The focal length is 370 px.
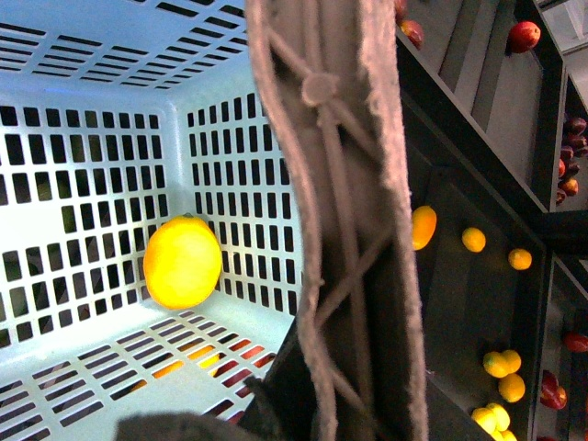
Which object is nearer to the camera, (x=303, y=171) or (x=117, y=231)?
(x=303, y=171)

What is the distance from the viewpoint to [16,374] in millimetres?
251

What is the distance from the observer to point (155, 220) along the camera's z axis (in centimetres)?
31.4

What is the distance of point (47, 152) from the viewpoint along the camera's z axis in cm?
26.1

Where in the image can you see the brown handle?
[341, 210]

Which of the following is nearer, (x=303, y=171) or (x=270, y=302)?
(x=303, y=171)

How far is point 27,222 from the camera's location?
25.2cm

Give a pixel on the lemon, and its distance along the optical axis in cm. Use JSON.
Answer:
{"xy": [183, 262], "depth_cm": 29.6}

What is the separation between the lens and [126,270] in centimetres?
30.4

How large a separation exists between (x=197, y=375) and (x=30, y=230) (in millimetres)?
155

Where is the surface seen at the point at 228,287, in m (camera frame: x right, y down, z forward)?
(-0.059, 0.056, 0.331)

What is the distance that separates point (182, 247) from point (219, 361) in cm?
9.4

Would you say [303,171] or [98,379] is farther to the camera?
[98,379]

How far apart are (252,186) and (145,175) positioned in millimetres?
104

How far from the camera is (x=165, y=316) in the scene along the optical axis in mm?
323

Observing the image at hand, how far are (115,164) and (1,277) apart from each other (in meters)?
0.114

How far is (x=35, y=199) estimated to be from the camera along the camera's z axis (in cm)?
25.1

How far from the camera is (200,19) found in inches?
7.67

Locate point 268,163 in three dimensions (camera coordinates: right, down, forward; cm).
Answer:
(-1.9, -4.7, 27.6)
